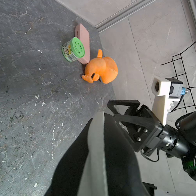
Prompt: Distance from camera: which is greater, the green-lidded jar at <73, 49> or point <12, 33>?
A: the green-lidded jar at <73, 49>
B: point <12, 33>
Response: A: the green-lidded jar at <73, 49>

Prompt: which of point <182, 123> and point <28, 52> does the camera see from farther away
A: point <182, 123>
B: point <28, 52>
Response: B: point <28, 52>

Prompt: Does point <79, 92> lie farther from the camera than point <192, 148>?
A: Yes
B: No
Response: A: Yes

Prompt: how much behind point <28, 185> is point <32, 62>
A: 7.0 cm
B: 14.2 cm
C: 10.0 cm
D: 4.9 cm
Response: A: 7.0 cm

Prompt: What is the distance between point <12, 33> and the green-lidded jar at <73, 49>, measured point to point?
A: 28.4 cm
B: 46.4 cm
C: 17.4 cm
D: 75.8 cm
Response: C: 17.4 cm

